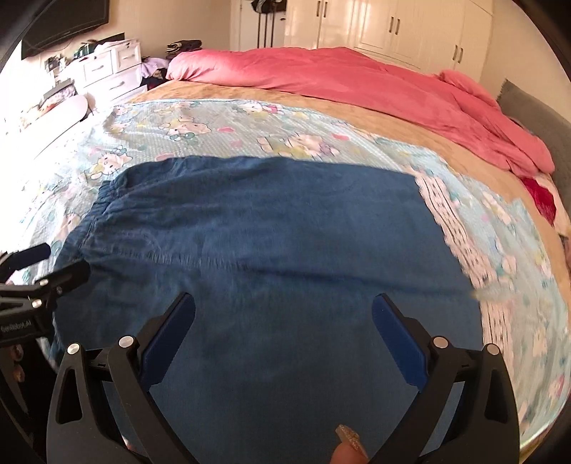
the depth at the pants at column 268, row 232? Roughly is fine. About 20 centimetres.
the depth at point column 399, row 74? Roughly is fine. About 70 centimetres.
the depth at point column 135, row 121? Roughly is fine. About 40 centimetres.
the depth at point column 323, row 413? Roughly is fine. About 11 centimetres.
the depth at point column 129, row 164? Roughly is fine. About 28 centimetres.
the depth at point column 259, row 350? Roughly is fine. About 14 centimetres.
